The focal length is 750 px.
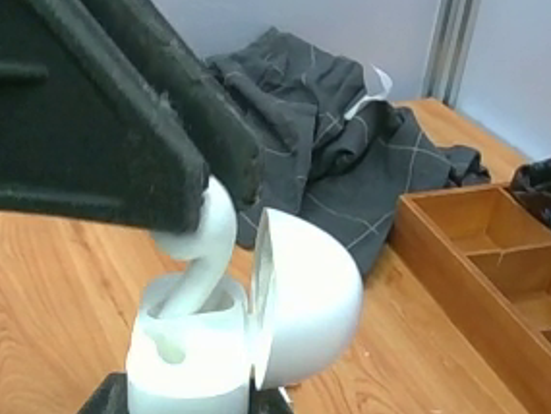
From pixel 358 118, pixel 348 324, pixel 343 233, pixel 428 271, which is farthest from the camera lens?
pixel 358 118

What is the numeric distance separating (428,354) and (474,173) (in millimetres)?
251

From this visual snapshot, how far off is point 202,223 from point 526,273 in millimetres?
485

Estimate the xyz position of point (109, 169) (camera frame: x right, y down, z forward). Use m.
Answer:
(-0.027, -0.006, 0.124)

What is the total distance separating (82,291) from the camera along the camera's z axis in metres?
0.544

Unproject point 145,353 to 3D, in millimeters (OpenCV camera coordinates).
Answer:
(-21, 24, 121)

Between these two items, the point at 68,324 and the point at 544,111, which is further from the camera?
the point at 544,111

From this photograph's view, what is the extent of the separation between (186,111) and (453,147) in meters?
0.620

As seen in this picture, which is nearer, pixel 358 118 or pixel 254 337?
pixel 254 337

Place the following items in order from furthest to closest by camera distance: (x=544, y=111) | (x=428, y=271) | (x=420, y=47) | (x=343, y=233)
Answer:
(x=420, y=47)
(x=544, y=111)
(x=343, y=233)
(x=428, y=271)

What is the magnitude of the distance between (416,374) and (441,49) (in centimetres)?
51.0

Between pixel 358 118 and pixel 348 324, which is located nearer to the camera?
pixel 348 324

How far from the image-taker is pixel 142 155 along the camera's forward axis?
0.400ft

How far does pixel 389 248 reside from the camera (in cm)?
62.4

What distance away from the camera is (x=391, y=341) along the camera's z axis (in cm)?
52.6

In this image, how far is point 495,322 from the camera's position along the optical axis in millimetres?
502

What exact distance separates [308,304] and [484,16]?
0.815 meters

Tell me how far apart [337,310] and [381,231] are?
0.509 meters

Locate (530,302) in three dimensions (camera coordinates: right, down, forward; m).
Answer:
(0.191, 0.073, 0.572)

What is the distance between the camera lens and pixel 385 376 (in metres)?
0.494

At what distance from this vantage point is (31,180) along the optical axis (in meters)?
0.130

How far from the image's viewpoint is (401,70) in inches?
35.94

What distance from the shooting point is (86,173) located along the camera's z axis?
4.97 inches
